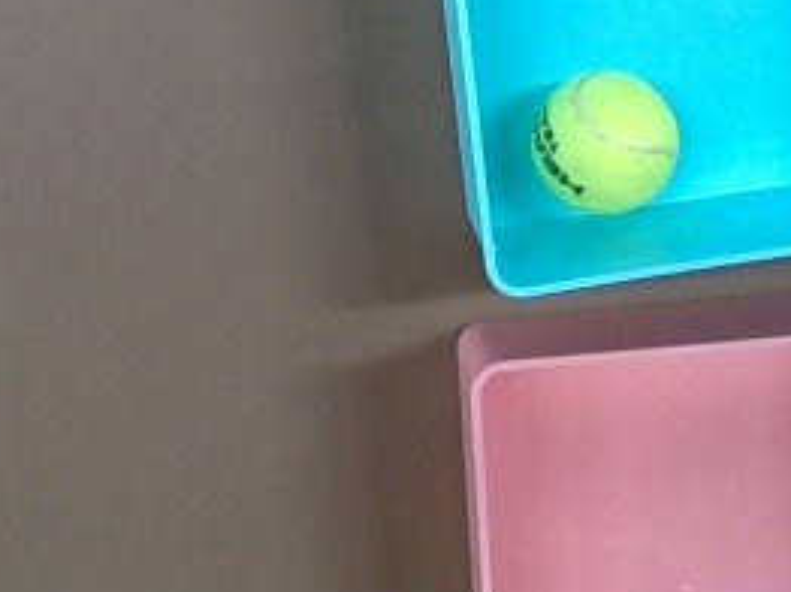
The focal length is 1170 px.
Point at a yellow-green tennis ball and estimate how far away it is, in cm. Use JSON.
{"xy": [605, 134], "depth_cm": 52.0}
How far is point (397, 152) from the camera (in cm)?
57.9
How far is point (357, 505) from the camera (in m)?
0.610
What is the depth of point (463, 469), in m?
0.605
